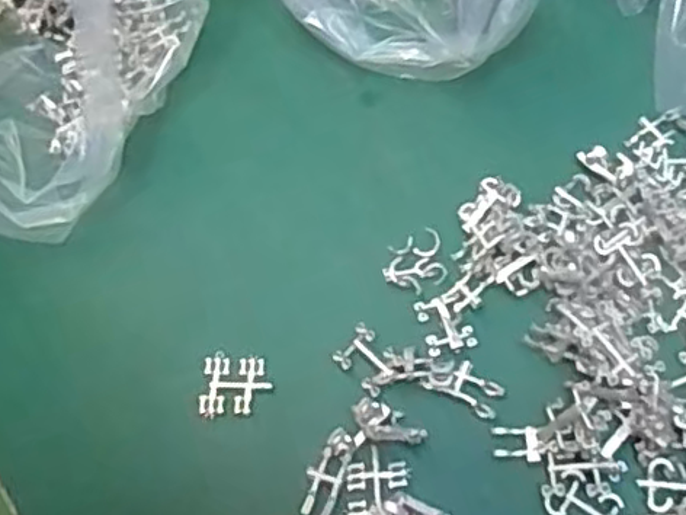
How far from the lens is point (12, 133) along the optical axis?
0.423 m

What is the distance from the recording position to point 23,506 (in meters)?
0.364

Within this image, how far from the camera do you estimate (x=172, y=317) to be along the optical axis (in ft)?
1.304

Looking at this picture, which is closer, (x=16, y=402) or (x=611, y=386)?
(x=611, y=386)

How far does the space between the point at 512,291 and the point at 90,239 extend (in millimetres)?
204

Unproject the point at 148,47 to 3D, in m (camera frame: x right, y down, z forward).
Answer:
(-0.104, -0.113, 0.451)

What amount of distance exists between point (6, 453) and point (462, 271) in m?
0.211

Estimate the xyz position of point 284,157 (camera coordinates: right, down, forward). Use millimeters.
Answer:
(-30, -51, 428)

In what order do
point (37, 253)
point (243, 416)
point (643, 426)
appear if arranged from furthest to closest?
point (37, 253)
point (243, 416)
point (643, 426)

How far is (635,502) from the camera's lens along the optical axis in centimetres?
34.5

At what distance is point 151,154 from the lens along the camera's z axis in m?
0.437

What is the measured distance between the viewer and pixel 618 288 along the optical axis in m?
0.376

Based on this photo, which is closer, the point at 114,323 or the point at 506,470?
the point at 506,470

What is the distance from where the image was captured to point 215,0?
46.5 cm

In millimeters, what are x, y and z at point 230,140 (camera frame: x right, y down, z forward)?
(-58, -61, 437)

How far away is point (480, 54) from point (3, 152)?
9.40 inches

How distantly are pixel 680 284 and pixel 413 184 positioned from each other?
131 millimetres

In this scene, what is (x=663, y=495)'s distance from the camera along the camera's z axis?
1.126 feet

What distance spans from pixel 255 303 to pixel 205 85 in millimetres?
131

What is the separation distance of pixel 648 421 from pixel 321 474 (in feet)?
0.437

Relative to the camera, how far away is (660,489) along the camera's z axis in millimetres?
344

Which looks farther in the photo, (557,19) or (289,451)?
(557,19)

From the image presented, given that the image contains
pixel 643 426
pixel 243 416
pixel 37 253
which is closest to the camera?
pixel 643 426
